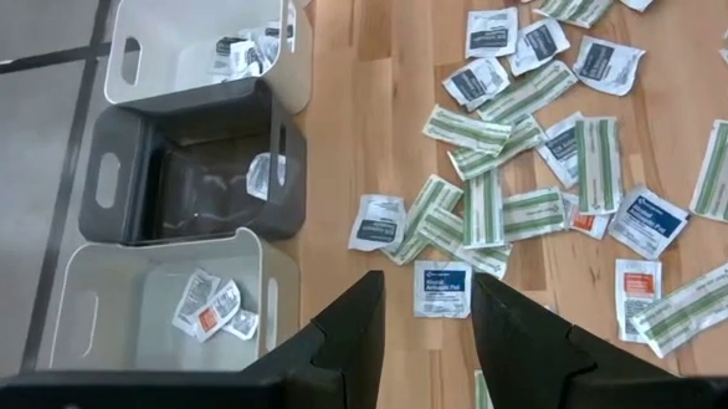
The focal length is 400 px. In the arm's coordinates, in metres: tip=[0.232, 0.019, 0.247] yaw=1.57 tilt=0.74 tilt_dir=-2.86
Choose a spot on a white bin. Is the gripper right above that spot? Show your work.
White bin: pixel (117, 335)
Where the gripper would land: (484, 349)
Error right in the image: about -0.346 m
Error up in the image: about 0.017 m
Image right, in the arm's axes = (cos(yaw), sin(yaw)) = (cos(1.57), sin(1.57)) = (0.001, 1.000)
Image up, in the arm's axes = (-sin(yaw), cos(yaw)) = (-1.000, 0.001)
Move = error right * image right + error up * image up = -0.346 * (0.001, 1.000) + 0.017 * (-1.000, 0.001) = (-0.017, -0.346) m
Goal = tip + move = (0.232, 0.019) + (-0.017, -0.346) = (0.215, -0.327) m
Length of the move = sqrt((-0.017)^2 + (-0.346)^2) = 0.346 m
Lined up (within 0.02 m)? 0.346 >= 0.02, so no
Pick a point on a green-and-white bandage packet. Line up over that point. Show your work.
Green-and-white bandage packet: pixel (719, 294)
Where the gripper would land: (484, 349)
Error right in the image: about 0.178 m
Error up in the image: about 0.036 m
Image right, in the arm's axes = (cos(yaw), sin(yaw)) = (cos(1.57), sin(1.57)) = (0.001, 1.000)
Image up, in the arm's axes = (-sin(yaw), cos(yaw)) = (-1.000, 0.001)
Move = error right * image right + error up * image up = 0.178 * (0.001, 1.000) + 0.036 * (-1.000, 0.001) = (-0.036, 0.178) m
Goal = tip + move = (0.232, 0.019) + (-0.036, 0.178) = (0.196, 0.197) m
Length of the move = sqrt((-0.036)^2 + 0.178^2) = 0.182 m
Lined up already (within 0.02 m)? 0.182 >= 0.02, so no
